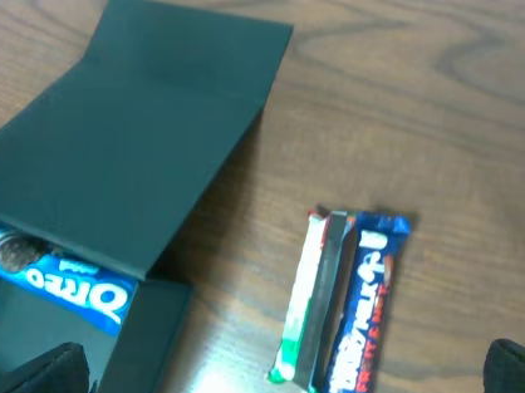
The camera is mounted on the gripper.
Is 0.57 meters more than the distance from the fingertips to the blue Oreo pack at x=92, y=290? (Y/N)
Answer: Y.
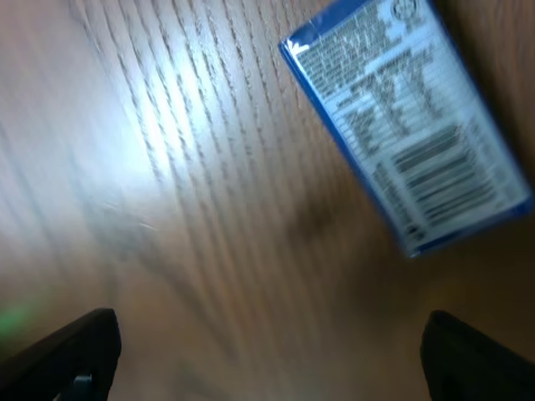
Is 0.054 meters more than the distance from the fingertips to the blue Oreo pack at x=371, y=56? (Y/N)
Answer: N.
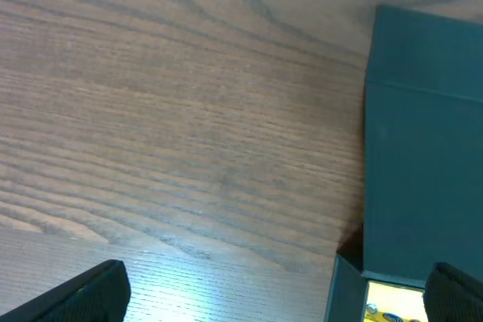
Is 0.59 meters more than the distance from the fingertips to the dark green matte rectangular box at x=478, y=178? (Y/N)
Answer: Y.
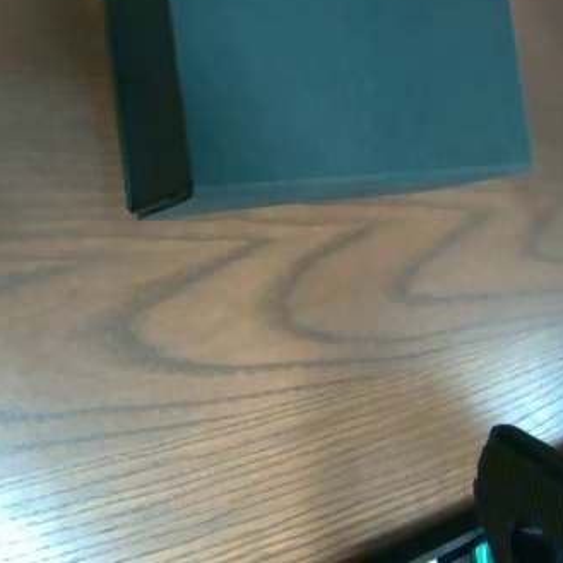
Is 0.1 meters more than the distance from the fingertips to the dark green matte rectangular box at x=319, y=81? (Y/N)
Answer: N.
